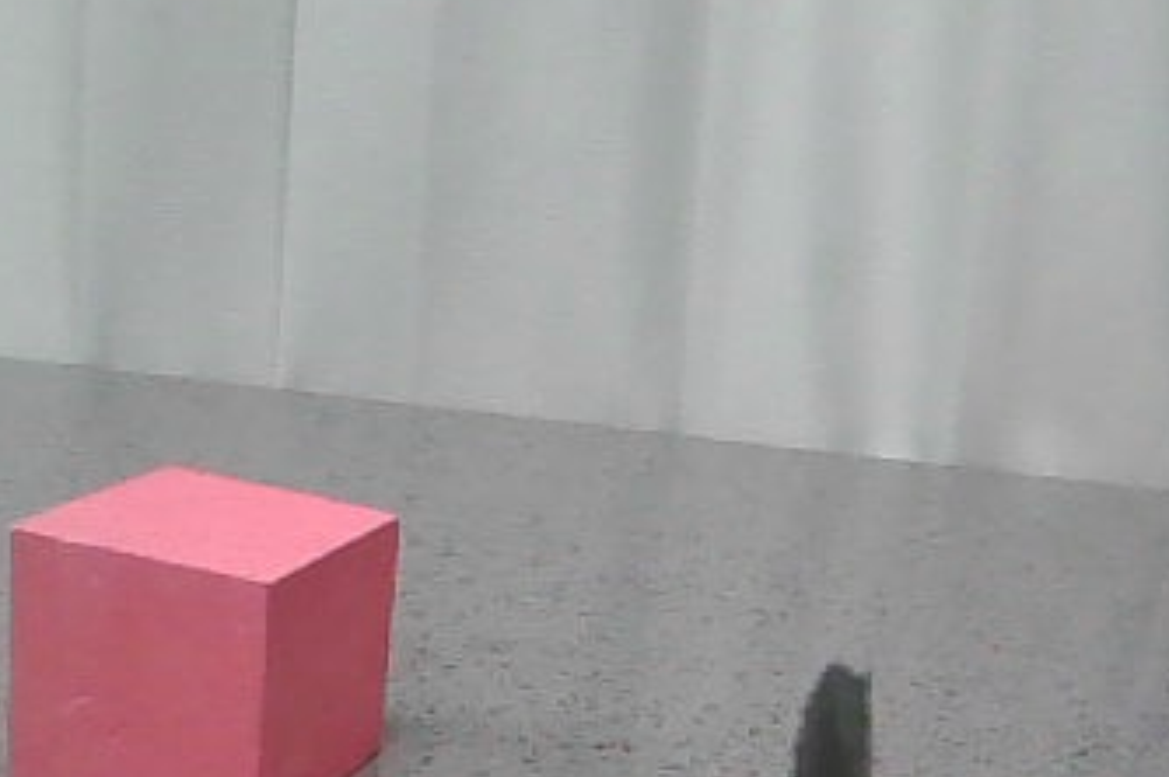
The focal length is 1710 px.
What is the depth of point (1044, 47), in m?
0.749
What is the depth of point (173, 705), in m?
0.360
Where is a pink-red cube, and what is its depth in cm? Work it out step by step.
Location: (204, 617)
Edge pixels: (10, 641), (387, 671)
Apparent span = sqrt((387 - 10)**2 + (671 - 641)**2) = 378 px
Physical span ~ 8.1 cm
Depth = focal length * physical span / apparent span = 1710 * 8.1 / 378 = 36.6 cm
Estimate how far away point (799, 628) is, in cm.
54.9
